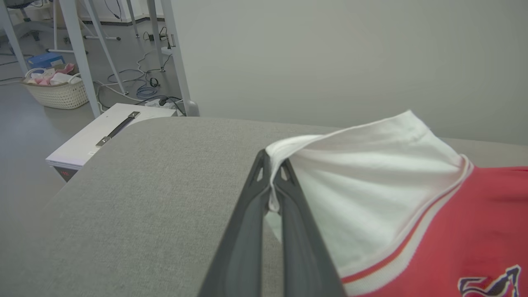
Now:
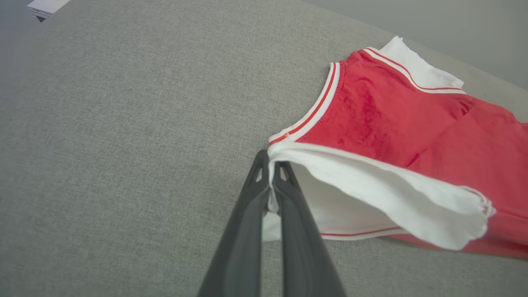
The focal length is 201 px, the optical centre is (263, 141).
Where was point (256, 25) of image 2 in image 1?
[243, 172]
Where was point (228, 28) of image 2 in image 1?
[217, 182]
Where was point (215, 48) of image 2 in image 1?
[206, 211]
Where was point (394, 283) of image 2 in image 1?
out of view
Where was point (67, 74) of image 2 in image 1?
[63, 274]
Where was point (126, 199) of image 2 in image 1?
out of view
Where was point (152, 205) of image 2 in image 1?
out of view
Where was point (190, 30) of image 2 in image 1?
[182, 194]
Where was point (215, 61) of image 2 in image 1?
[206, 228]
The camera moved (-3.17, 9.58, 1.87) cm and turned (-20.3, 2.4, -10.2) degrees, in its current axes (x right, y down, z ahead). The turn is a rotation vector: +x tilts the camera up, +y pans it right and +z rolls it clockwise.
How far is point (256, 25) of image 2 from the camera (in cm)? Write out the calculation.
In image 1: (243, 172)
Lens distortion: small
Without the rotation = (243, 172) rotated by (20.3, -2.4, 10.2) degrees = (235, 95)
Shift in y = 95 - 25 = 70 px
Pixels from centre = 95 - 141 = -46 px
Depth = (focal length * move down - pixels from centre * move ahead) / shift = (201 * 9.58 - (-46) * 1.87) / 70 = (1925.58 - (-86.02)) / 70 = 2011.6 / 70 = 28.7 cm
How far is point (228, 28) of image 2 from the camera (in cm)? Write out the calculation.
In image 1: (217, 182)
Lens distortion: small
Without the rotation = (217, 182) rotated by (20.3, -2.4, 10.2) degrees = (208, 101)
Shift in y = 101 - 28 = 73 px
Pixels from centre = 101 - 141 = -40 px
Depth = (focal length * move down - pixels from centre * move ahead) / shift = (201 * 9.58 - (-40) * 1.87) / 73 = (1925.58 - (-74.8)) / 73 = 2000.38 / 73 = 27.4 cm
